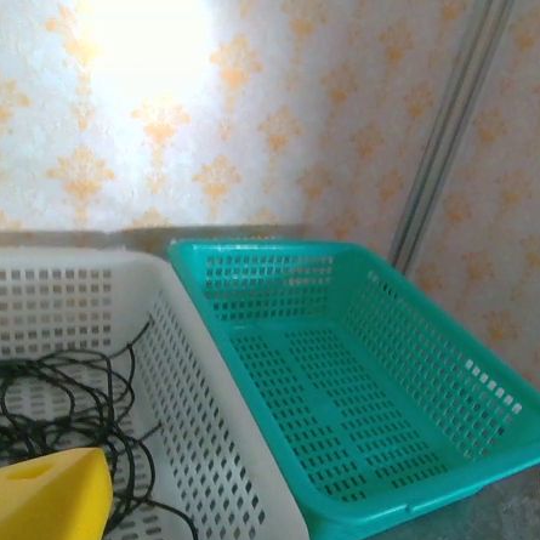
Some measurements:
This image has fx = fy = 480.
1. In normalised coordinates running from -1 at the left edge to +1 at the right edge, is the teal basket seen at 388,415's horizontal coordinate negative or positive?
positive
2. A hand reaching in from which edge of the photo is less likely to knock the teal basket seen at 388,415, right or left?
left
